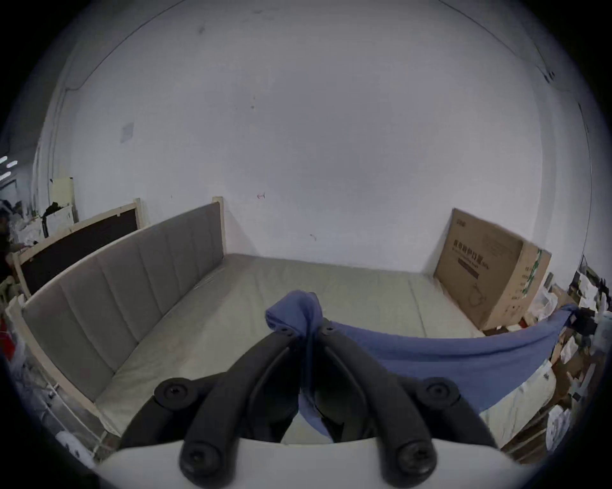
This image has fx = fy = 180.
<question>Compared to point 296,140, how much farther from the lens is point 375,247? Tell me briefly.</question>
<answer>Roughly 196 mm farther from the camera.</answer>
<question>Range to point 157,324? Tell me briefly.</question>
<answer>That's 523 mm.</answer>
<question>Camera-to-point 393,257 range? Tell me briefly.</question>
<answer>Roughly 1119 mm.</answer>
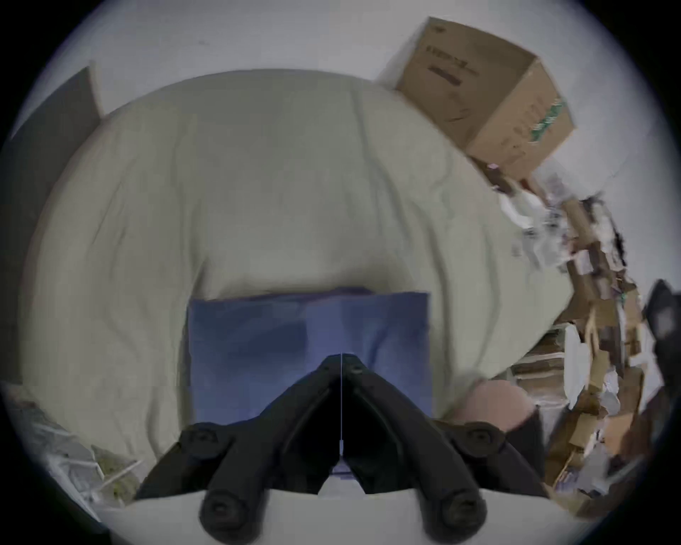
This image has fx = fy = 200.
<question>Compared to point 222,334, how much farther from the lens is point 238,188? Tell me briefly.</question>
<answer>Roughly 80 mm farther from the camera.</answer>
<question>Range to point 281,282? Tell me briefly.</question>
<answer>That's 212 mm.</answer>
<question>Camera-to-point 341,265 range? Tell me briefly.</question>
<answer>Roughly 239 mm.</answer>
